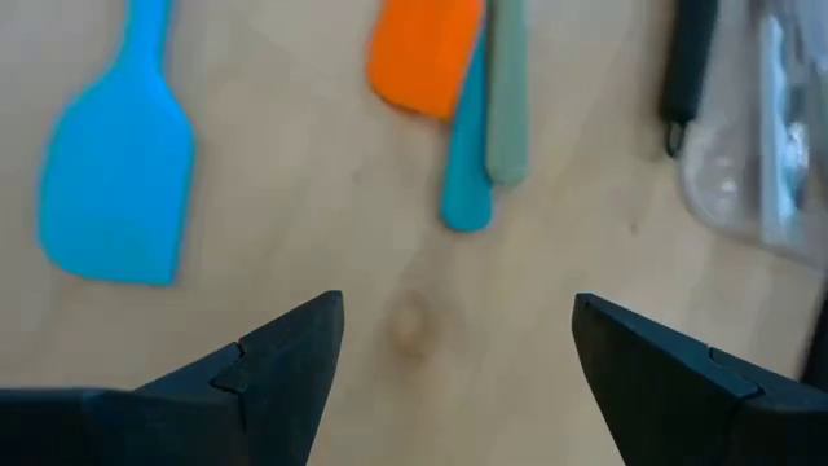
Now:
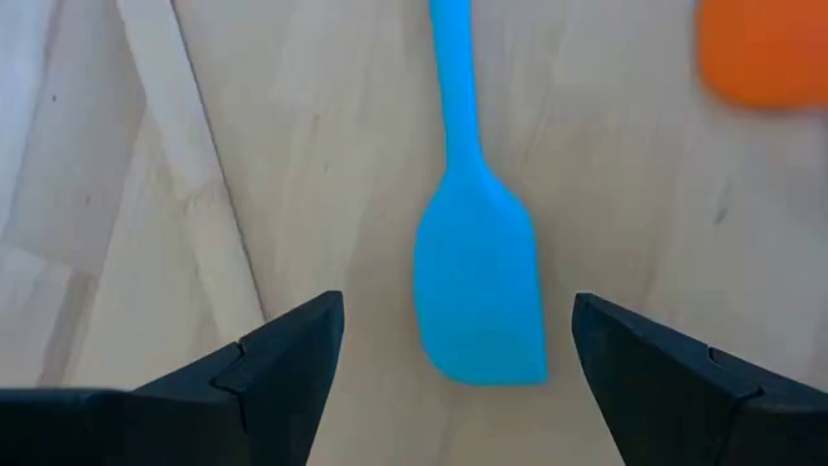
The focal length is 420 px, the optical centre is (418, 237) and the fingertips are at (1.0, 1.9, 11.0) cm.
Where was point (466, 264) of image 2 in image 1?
[112, 156]
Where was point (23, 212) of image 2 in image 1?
out of view
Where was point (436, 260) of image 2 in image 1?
[78, 143]
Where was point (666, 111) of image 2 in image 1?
[332, 86]
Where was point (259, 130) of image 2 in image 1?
out of view
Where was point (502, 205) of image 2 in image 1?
[169, 117]
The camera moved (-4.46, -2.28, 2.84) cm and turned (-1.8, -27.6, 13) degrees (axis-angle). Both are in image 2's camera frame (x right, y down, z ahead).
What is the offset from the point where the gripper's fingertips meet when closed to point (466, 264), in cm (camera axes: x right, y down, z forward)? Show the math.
Match in image 1: (112, 156)
Lens distortion: small
Corrected for the turn = (112, 156) rotated by (1.8, 27.6, -13) degrees = (344, 196)
Disparity in x = 344 - 466 = -122 px
Pixels from centre = 344 - 418 = -74 px
Depth = (focal length * move right - pixels from centre * move ahead) / disparity = (420 * (-4.46) - (-74) * 2.84) / (-122) = (-1873.2 - (-210.16)) / (-122) = -1663.04 / (-122) = 13.6 cm
Right of the camera = (x - centre x) * depth / focal length = (466 - 418) * 13.6 / 420 = 1.6 cm
Down from the camera = (y - centre y) * depth / focal length = (264 - 237) * 13.6 / 420 = 0.9 cm
Offset = (right, down, depth) - fingertips = (1.6, 0.9, 13.6) - (1.0, 1.9, 11.0) = (0.6, -1.0, 2.6) cm
Between the fingers? no
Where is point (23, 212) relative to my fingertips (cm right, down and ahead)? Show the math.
Match in image 1: out of view, so can't triangulate
Estimated depth ≈ 16.4 cm
Right of the camera ≈ -15.6 cm
Down from the camera ≈ -1.0 cm
Offset = (right, down, depth) - fingertips = (-15.6, -1.0, 16.4) - (1.0, 1.9, 11.0) = (-16.6, -2.9, 5.4) cm
Between the fingers? no
